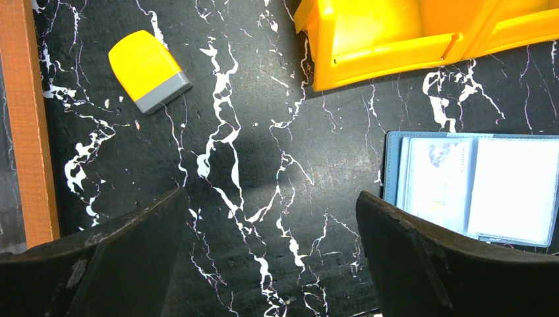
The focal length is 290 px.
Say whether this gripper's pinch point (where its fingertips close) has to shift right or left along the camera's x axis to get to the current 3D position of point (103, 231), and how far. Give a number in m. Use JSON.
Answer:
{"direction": "left", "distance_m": 0.052}

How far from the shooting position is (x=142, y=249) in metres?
0.099

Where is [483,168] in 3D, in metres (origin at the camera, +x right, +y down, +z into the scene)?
(0.193, 0.006, 0.260)

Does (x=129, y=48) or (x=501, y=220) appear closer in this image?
(x=129, y=48)

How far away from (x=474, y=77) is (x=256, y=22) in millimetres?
204

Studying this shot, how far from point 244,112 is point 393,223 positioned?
16.9 centimetres

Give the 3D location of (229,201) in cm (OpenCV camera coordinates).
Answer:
(-4.0, 3.5, 25.3)

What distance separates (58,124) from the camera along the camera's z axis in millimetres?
229

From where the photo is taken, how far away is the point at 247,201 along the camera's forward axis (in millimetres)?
255

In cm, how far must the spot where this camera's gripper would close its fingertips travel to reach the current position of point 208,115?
12.0

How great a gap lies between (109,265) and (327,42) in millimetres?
166

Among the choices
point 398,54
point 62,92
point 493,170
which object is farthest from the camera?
point 493,170

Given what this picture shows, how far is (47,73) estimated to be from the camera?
22.2 cm

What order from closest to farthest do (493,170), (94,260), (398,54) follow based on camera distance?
(94,260), (398,54), (493,170)

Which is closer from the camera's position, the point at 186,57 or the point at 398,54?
the point at 398,54

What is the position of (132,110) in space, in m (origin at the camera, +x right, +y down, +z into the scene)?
(-0.117, -0.042, 0.233)

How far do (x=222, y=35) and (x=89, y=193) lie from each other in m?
0.174

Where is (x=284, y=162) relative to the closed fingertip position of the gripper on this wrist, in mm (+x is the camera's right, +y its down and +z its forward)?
(11, -16, 104)

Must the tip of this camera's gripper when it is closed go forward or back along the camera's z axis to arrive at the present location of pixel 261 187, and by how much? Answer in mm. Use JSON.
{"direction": "forward", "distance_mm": 105}

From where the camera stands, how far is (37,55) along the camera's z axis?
205 mm

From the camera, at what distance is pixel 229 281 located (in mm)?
264

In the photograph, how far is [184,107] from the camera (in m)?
0.237

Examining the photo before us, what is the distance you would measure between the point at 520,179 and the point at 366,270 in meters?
0.161

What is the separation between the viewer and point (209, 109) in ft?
0.787

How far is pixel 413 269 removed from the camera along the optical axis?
3.47 inches

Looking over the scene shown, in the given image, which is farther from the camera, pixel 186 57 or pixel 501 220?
pixel 501 220
